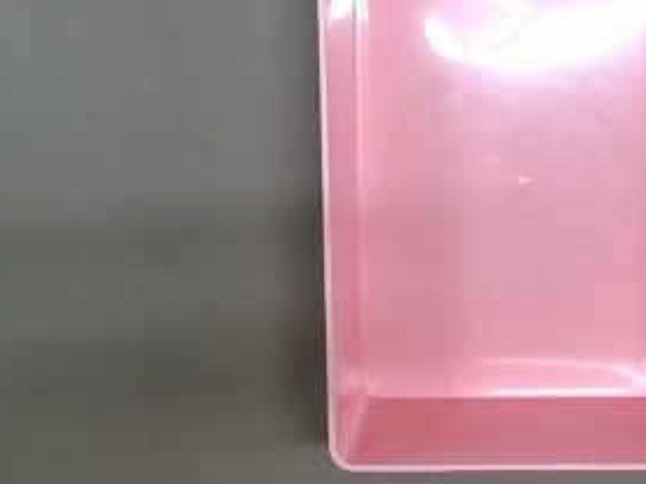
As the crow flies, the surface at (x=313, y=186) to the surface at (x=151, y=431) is 212 mm.
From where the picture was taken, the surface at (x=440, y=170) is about 607 mm away.
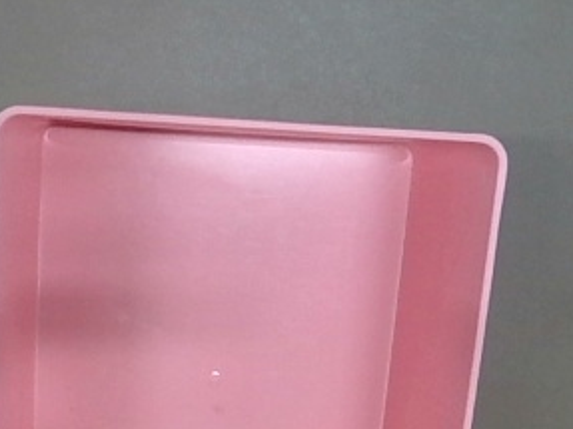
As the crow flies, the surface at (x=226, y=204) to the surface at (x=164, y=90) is 75 mm.
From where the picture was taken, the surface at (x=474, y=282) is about 396 mm away.
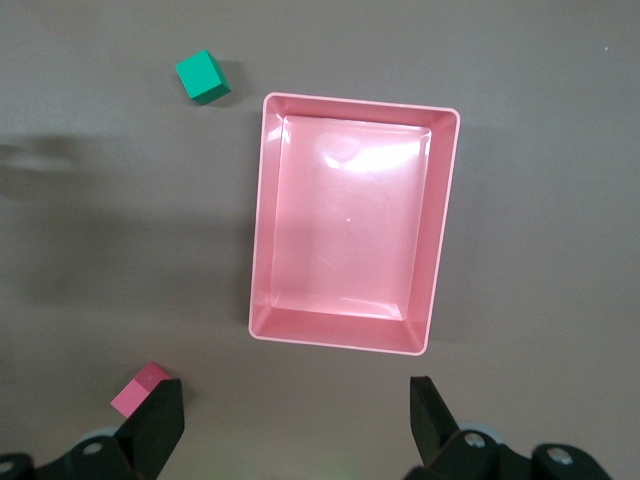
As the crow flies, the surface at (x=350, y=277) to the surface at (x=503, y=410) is 339 mm.
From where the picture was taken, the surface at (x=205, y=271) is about 616 mm away.
